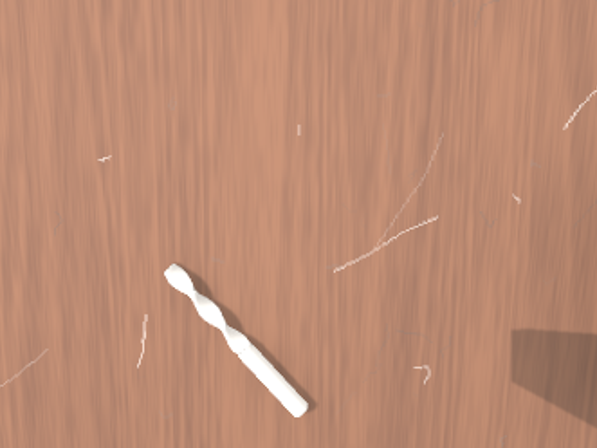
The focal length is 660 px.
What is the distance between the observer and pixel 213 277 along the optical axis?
18.7 cm

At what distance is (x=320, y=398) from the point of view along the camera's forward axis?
7.64 inches

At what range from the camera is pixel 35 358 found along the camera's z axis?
0.661 feet

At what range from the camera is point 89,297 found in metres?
0.193

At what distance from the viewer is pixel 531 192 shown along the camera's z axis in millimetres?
169

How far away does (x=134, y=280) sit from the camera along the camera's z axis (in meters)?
0.190

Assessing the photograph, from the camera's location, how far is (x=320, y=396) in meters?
0.194
